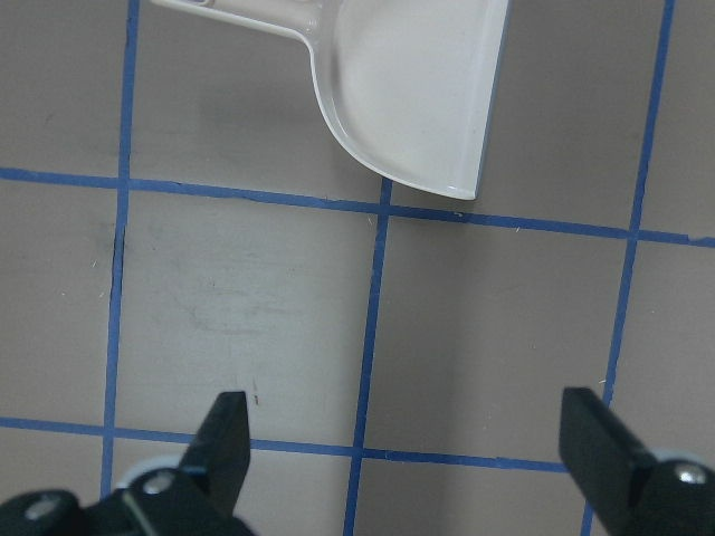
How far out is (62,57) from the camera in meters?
0.461

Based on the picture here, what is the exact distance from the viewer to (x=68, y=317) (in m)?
0.486

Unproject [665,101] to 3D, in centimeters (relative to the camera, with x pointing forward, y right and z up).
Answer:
(48.5, 27.8, 15.4)

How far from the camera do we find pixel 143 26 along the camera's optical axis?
461mm

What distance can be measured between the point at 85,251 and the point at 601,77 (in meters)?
0.502

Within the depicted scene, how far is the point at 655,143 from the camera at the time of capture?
0.489 meters

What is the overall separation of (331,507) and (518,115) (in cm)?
41.8

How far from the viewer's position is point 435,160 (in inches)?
18.83

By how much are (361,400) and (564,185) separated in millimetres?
280

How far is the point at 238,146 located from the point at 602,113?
0.337 metres

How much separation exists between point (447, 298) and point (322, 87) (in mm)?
222

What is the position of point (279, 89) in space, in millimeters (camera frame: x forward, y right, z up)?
(471, -78, 159)

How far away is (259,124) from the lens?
47.4 centimetres

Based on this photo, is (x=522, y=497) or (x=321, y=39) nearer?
(x=321, y=39)

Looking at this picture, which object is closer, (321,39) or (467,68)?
(321,39)

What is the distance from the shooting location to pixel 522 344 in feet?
1.657

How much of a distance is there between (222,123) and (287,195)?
0.087 meters

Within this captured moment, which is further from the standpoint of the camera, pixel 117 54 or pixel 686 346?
pixel 686 346

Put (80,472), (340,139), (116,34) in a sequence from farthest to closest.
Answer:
(80,472) → (116,34) → (340,139)

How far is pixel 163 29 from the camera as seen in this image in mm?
462

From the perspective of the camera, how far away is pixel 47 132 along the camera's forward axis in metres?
0.468

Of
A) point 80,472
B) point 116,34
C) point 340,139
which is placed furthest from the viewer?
point 80,472

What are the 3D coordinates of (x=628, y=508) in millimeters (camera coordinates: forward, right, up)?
(106, 54, -50)
